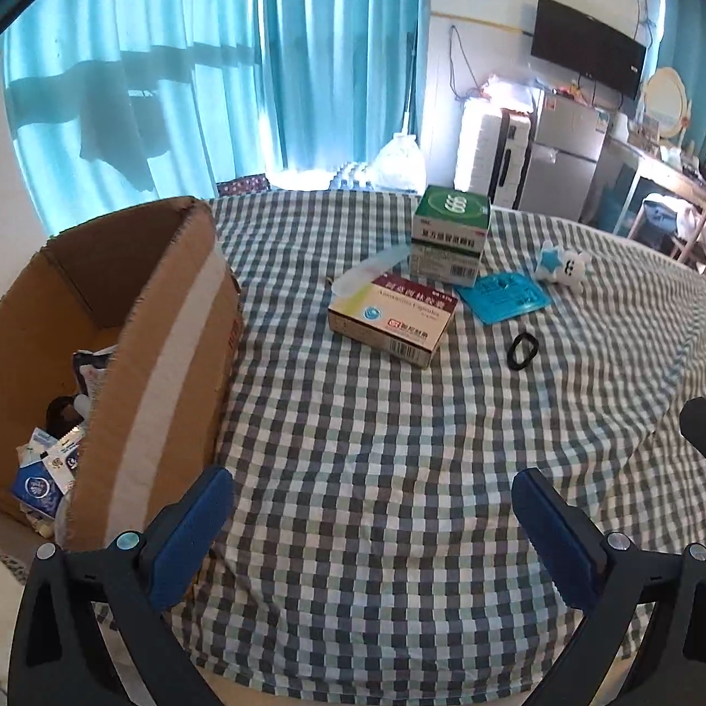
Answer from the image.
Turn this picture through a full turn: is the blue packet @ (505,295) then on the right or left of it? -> right
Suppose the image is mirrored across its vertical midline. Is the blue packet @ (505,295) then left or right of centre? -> left
